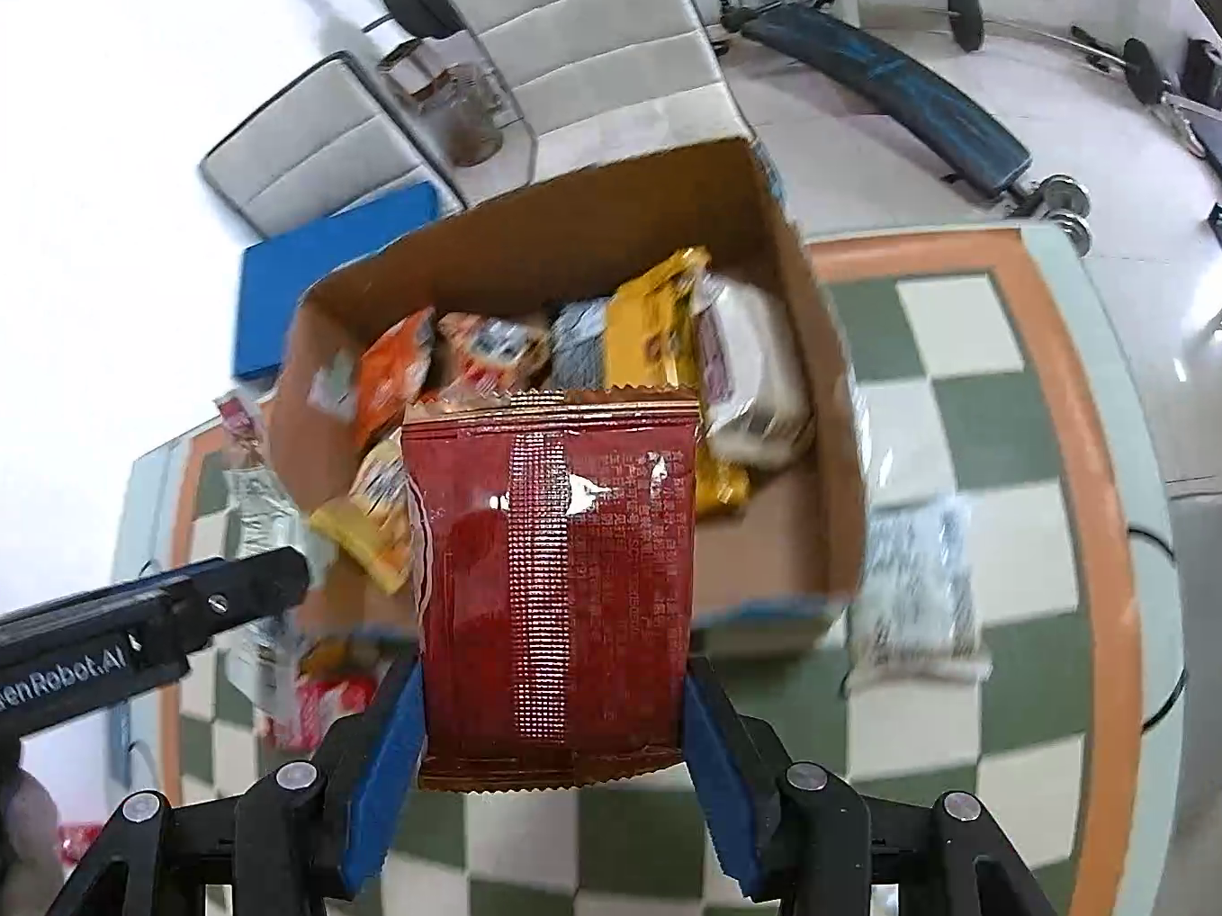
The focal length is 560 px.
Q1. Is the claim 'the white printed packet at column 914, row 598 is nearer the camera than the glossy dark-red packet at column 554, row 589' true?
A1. No.

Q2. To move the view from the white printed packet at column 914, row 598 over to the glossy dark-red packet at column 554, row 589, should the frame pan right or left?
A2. Left.

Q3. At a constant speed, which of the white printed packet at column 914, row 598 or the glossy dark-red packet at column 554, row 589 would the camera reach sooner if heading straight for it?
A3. The glossy dark-red packet.

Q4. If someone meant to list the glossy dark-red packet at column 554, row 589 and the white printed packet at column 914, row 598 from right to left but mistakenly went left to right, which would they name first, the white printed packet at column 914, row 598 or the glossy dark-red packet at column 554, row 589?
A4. The glossy dark-red packet.

